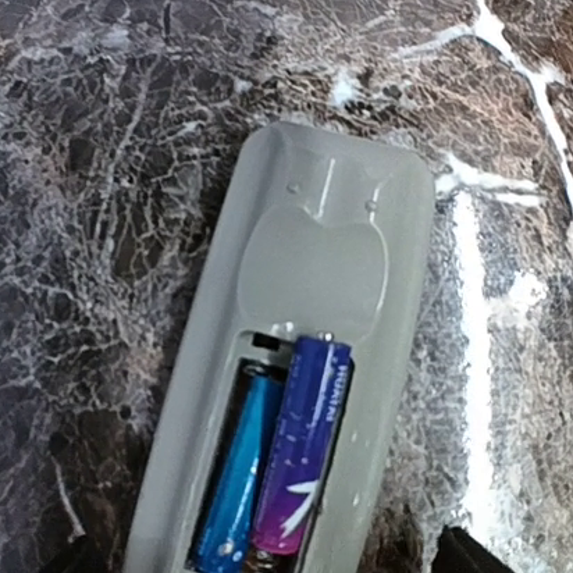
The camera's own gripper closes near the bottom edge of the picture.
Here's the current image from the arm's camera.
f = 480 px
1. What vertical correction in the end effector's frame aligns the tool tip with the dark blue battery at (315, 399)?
3.6 cm up.
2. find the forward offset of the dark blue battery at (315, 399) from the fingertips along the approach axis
About 1.0 cm.
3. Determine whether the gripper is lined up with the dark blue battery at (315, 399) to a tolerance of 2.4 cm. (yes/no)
No.
